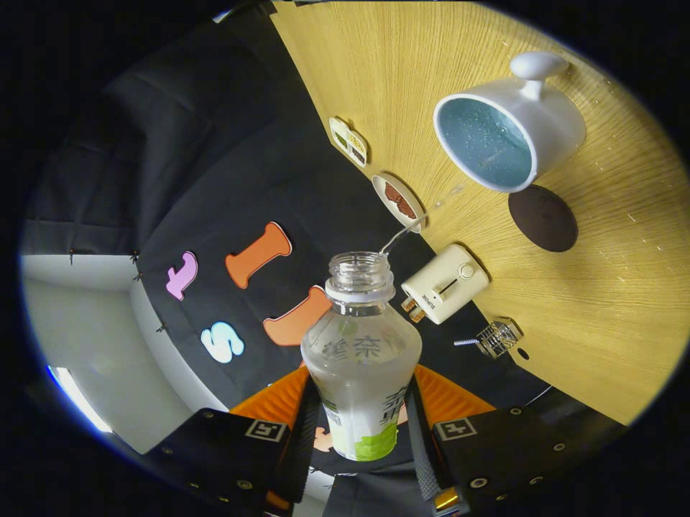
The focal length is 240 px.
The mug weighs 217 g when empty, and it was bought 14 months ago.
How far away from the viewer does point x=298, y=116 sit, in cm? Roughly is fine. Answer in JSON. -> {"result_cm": 88}
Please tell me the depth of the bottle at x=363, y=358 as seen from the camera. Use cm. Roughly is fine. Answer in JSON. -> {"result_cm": 9}
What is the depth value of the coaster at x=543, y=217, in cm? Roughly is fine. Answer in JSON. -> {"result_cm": 19}
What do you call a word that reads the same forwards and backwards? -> A palindrome
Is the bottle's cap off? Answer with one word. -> Yes
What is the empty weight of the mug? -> The mug weighs 217 g when empty.
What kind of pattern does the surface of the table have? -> The table has a light wood-grain pattern.
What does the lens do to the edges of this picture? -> The wide-angle lens gives the picture a rounded shape with dark corners and bends straight lines.
